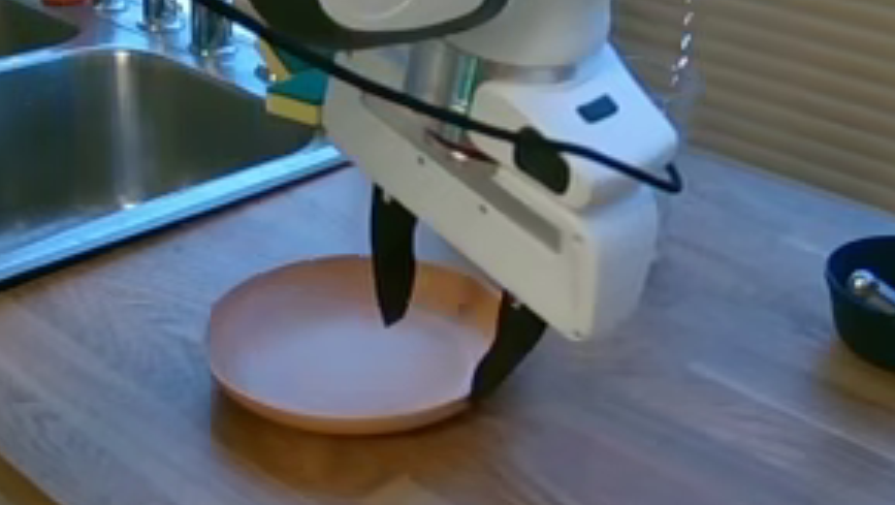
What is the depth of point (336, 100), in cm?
63.5
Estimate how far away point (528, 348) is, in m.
0.625
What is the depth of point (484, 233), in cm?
58.8
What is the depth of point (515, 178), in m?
0.540
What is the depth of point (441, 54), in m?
0.521
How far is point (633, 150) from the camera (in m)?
0.519
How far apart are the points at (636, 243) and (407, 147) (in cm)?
13.3
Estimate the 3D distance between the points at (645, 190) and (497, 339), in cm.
12.2
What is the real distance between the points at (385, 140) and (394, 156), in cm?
0.9
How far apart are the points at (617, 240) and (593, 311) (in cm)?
3.7
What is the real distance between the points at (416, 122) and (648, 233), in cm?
13.1
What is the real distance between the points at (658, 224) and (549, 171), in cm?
6.3
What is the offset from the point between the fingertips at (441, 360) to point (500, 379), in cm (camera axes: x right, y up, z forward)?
2.9, -0.9, -5.3
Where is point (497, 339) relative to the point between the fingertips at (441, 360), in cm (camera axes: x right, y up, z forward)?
2.7, 1.2, -6.5
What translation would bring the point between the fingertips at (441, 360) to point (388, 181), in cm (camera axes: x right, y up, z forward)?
-2.9, 9.3, -6.2
